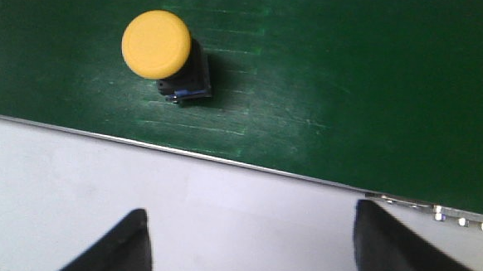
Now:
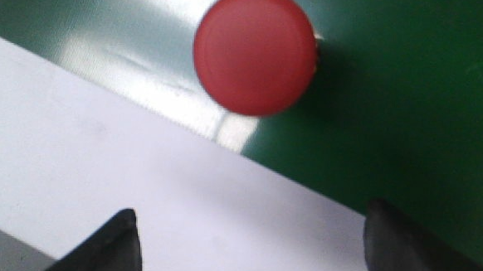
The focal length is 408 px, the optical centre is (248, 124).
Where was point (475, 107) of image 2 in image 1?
[328, 80]
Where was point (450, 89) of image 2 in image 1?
[308, 74]
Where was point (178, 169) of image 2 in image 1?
[155, 207]
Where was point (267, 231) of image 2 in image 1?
[236, 240]
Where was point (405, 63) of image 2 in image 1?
[275, 66]
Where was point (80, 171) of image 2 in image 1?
[79, 229]
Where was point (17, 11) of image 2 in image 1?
[23, 99]
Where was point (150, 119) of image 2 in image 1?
[128, 173]
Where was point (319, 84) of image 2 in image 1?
[226, 93]
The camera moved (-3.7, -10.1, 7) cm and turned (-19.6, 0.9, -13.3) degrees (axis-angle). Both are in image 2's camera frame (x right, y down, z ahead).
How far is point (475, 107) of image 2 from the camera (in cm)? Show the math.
Same point in image 1: (328, 80)
Lens distortion: small
Corrected for the turn = (328, 80) rotated by (19.6, -0.9, 13.3) degrees = (354, -49)
Parallax in y = -49 - 107 = -156 px
Pixels from centre = -49 - 124 = -173 px
Depth = (focal length * move down - pixels from centre * move ahead) / parallax = (408 * (-10.1) - (-173) * 7) / (-156) = (-4120.8 - (-1211)) / (-156) = -2909.8 / (-156) = 18.7 cm
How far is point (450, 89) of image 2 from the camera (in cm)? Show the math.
Same point in image 1: (308, 74)
Lens distortion: small
Corrected for the turn = (308, 74) rotated by (19.6, -0.9, 13.3) degrees = (335, -62)
Parallax in y = -62 - 89 = -151 px
Pixels from centre = -62 - 124 = -186 px
Depth = (focal length * move down - pixels from centre * move ahead) / parallax = (408 * (-10.1) - (-186) * 7) / (-151) = (-4120.8 - (-1302)) / (-151) = -2818.8 / (-151) = 18.7 cm
